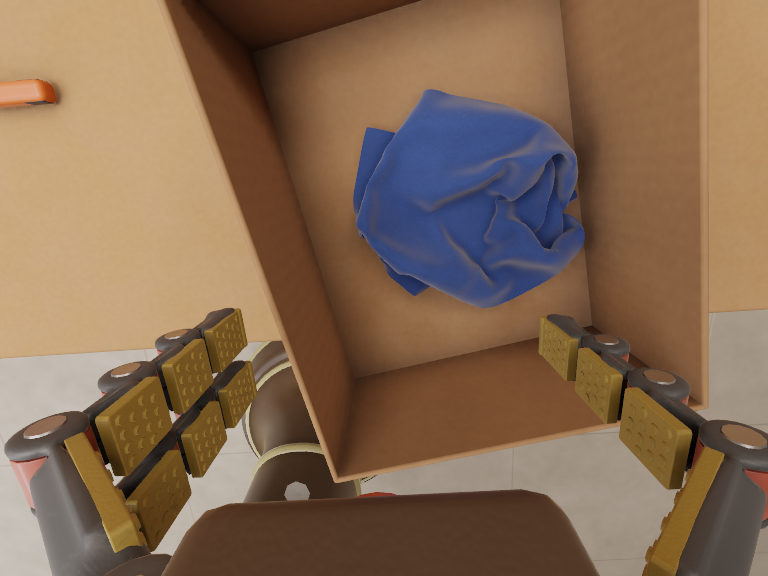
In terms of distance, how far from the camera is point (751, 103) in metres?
0.29

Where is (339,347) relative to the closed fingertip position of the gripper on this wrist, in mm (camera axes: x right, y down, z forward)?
(-44, 29, 162)

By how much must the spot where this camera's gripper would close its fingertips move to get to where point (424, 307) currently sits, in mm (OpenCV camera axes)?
(34, -7, 171)

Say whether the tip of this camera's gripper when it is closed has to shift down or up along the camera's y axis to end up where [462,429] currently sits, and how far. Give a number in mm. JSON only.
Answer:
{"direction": "down", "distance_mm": 74}

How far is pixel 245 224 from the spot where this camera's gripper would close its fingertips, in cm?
10.1

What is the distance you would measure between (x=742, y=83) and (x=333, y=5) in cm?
32.0

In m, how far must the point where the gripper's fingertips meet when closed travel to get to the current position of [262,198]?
0.13

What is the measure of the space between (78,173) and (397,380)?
0.33 metres

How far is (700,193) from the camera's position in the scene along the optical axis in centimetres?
18.6

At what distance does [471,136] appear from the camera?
28.0 cm

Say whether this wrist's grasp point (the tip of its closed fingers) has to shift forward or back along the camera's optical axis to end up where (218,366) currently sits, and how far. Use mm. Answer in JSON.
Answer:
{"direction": "back", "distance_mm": 25}

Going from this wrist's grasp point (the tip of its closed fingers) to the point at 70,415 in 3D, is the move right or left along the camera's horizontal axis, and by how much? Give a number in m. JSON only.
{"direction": "left", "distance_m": 0.080}

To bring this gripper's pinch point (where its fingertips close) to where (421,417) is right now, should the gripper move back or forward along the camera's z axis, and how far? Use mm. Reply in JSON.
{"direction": "forward", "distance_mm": 111}

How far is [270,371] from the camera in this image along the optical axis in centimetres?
95.5

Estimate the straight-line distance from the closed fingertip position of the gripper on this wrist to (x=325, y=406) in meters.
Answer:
0.11

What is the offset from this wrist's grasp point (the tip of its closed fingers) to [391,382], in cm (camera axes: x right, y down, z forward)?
(0.3, 6.2, 16.9)

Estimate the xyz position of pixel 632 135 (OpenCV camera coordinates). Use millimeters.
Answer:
(154, -95, 225)

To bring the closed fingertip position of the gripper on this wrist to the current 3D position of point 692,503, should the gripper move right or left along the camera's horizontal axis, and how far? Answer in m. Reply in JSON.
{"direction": "right", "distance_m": 0.055}

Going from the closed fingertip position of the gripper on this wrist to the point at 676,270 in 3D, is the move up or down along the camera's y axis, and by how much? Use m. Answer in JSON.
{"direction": "up", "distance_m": 0.036}

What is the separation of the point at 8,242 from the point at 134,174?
0.14m
